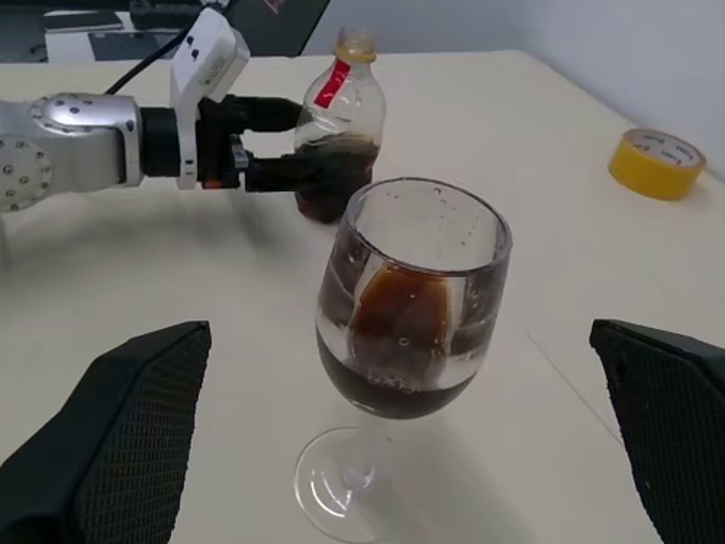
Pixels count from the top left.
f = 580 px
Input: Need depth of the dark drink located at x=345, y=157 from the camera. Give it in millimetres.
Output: approximately 414 mm
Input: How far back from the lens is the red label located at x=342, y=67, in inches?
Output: approximately 15.4 in
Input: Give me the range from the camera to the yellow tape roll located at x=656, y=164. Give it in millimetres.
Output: approximately 576 mm
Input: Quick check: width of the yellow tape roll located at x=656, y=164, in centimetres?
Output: approximately 8.0 cm
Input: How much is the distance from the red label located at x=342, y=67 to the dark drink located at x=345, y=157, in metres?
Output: approximately 0.061 m
